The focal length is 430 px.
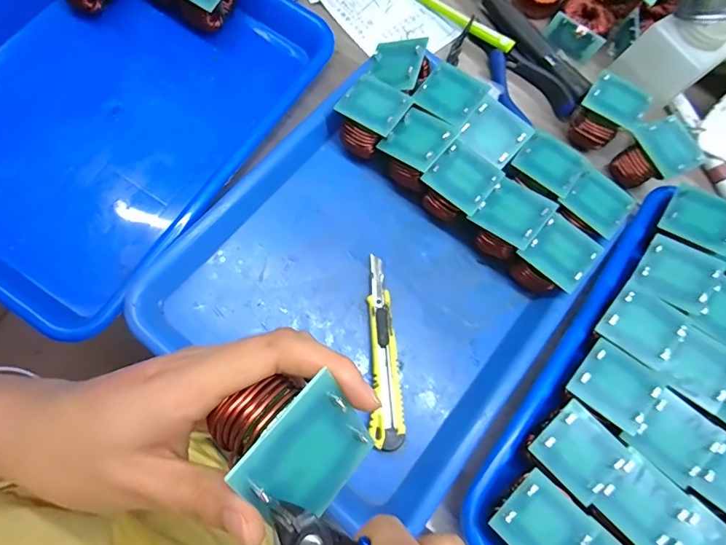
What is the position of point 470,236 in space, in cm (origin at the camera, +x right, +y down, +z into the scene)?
(8.7, -3.0, 36.9)

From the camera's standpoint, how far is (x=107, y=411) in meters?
0.14

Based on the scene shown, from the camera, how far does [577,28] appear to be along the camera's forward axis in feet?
1.39

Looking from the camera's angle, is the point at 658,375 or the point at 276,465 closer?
the point at 276,465

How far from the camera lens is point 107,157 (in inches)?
13.16

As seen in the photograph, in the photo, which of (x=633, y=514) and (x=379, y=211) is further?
(x=379, y=211)

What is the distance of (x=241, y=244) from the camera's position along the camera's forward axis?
0.33 meters

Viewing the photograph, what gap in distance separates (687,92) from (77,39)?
0.56 metres

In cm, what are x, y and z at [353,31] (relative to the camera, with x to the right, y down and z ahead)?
(-1.0, -23.0, 41.5)

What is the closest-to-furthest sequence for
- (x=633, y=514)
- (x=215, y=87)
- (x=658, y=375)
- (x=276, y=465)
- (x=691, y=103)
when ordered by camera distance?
(x=276, y=465) < (x=633, y=514) < (x=658, y=375) < (x=215, y=87) < (x=691, y=103)

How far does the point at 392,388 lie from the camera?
0.32 meters

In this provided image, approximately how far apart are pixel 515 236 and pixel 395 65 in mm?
166

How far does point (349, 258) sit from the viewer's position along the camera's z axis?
343 millimetres

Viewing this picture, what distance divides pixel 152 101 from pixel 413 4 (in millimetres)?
269

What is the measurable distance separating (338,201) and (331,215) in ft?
0.04

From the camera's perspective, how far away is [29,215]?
311 mm

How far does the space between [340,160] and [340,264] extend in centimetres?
9.3

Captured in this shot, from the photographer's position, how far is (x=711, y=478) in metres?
0.30

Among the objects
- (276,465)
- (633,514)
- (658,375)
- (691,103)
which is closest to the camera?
(276,465)

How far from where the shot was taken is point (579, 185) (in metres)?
0.35

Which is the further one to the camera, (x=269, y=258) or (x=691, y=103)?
(x=691, y=103)

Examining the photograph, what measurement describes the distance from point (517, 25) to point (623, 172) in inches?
6.75

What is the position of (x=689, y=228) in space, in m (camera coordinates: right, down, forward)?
(0.244, -0.033, 0.355)
